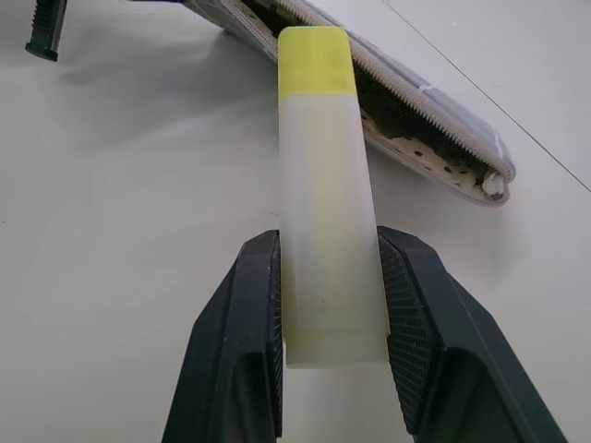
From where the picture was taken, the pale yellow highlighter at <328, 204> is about 9 cm away.
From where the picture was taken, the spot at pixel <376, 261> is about 8 cm away.
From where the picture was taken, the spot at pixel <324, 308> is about 8 cm away.
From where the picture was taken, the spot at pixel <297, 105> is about 10 cm away.
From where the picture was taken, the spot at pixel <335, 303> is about 8 cm away.
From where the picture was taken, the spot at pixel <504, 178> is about 15 cm away.
